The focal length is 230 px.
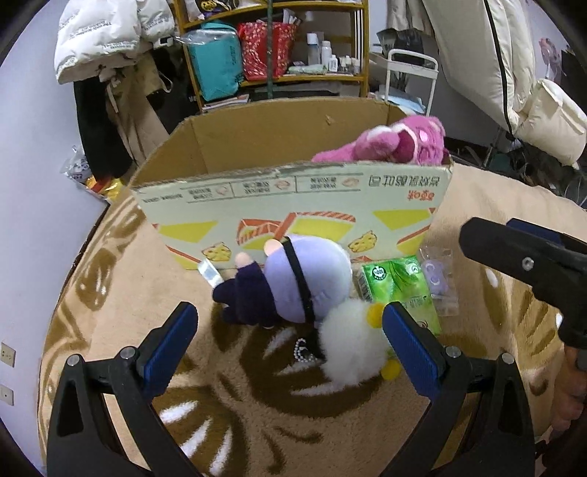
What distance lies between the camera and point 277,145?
0.257m

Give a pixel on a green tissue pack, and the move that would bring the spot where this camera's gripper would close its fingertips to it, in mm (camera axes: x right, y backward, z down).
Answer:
[400,286], offset (85, -27, 2)

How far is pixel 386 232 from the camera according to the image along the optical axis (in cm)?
17.5

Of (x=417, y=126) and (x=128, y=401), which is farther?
(x=417, y=126)

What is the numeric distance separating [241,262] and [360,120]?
0.209 metres

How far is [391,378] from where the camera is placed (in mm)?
132

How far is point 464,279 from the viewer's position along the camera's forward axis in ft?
0.620

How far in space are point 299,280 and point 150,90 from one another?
0.975m

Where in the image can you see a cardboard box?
(294, 198)

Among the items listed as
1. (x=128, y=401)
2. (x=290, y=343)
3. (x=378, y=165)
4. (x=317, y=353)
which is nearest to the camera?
(x=128, y=401)

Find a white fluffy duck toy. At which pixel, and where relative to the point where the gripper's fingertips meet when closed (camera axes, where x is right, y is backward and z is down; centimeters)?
(352, 341), offset (3.9, 0.2, 2.9)

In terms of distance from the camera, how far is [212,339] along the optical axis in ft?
0.568

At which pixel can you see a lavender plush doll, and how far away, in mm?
(294, 279), 147 mm

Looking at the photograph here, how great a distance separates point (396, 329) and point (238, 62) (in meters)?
0.918

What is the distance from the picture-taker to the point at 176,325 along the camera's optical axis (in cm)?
8.4

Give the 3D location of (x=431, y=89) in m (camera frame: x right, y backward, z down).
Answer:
(0.494, -0.544, -0.523)

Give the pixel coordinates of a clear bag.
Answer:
(437, 279)

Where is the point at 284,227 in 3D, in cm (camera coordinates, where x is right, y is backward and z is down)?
(-0.4, -16.8, -0.9)

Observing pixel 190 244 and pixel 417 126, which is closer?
pixel 417 126

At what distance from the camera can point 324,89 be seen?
79.3 centimetres

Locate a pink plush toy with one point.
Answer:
[400,143]

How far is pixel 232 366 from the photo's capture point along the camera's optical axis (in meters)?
0.161

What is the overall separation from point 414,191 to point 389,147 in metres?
0.036
